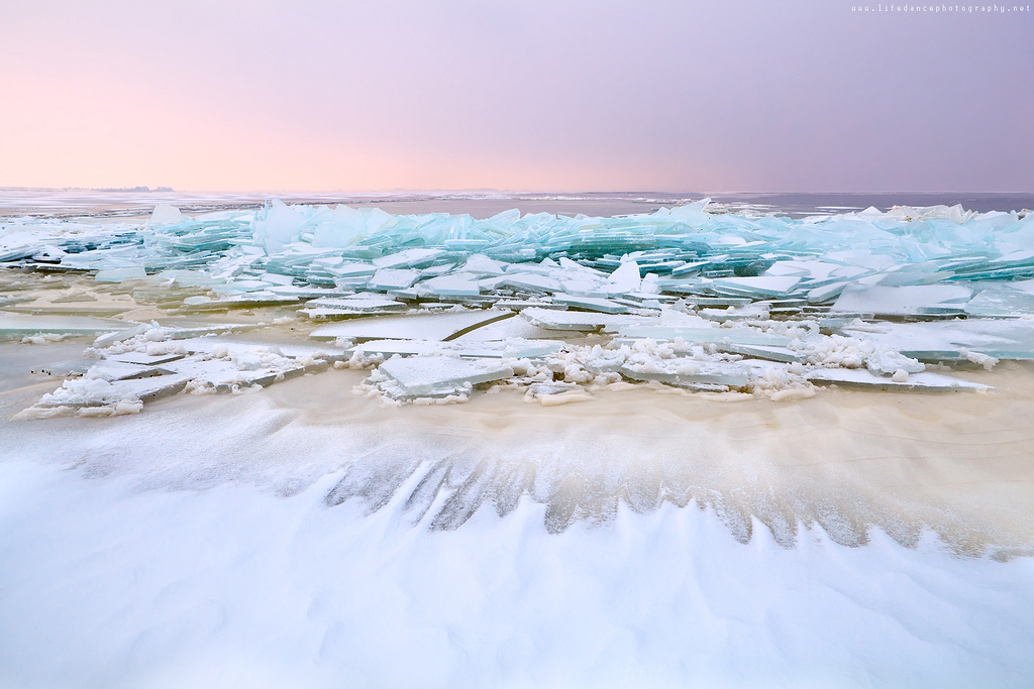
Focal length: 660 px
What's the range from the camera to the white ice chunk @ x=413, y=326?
About 3.98 m.
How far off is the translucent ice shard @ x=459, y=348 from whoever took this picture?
About 3.47 m.
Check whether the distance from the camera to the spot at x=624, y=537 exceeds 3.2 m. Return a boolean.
False
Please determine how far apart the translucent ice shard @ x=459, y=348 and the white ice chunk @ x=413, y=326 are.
About 0.61 m.
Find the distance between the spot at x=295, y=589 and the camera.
About 1.77 m.
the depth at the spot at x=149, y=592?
About 1.76 m.
